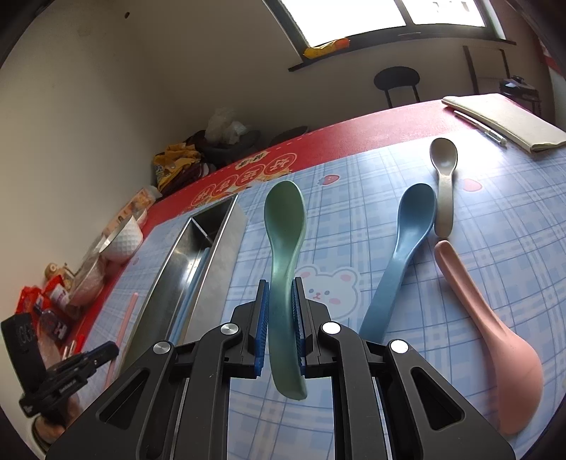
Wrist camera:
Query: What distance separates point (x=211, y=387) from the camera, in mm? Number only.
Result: 49
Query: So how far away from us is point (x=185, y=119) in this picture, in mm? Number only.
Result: 1222
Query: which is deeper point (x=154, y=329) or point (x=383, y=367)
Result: point (x=154, y=329)
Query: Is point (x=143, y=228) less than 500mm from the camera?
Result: No
